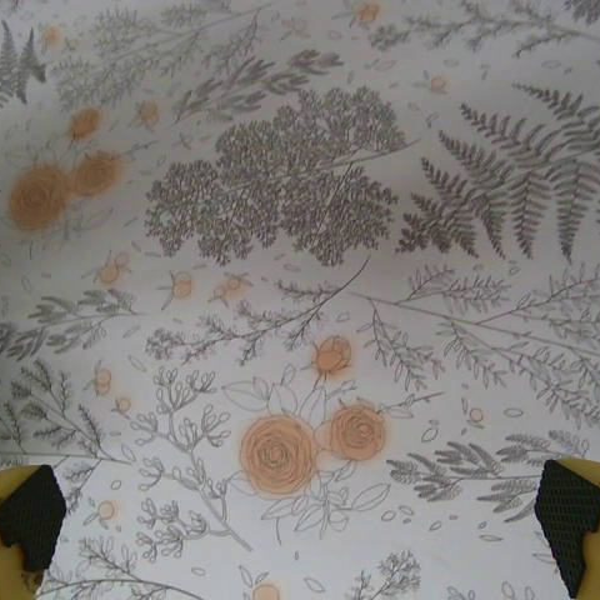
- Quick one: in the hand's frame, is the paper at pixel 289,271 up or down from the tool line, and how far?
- Down by 0.026 metres
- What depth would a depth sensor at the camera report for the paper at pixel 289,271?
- 0.264 metres
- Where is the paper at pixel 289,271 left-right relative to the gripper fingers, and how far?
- Left by 0.003 metres
